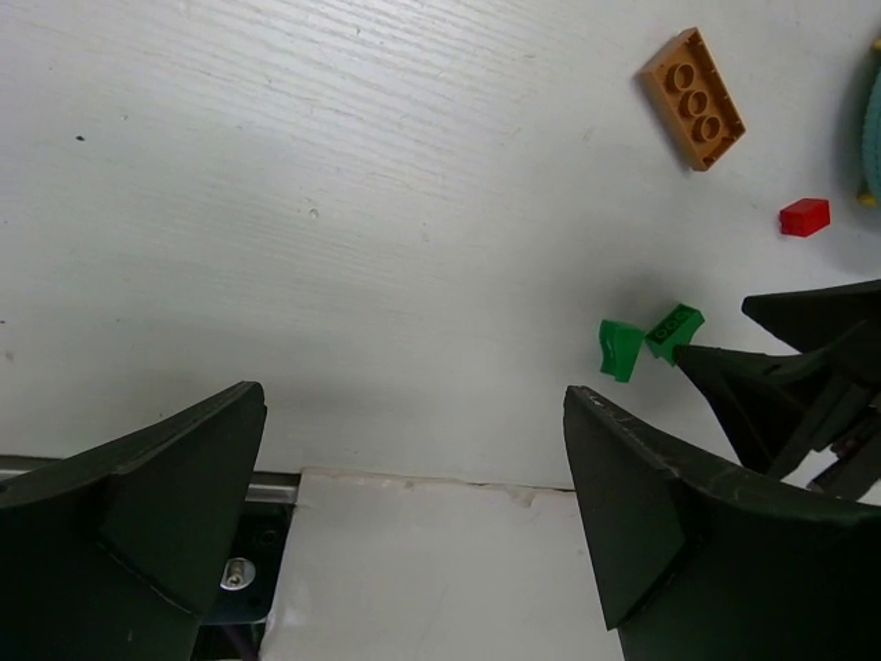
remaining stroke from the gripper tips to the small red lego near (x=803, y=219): 17 cm
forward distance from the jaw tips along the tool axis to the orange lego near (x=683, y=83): 19 cm
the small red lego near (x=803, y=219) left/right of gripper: right
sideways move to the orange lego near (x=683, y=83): right by 13 cm
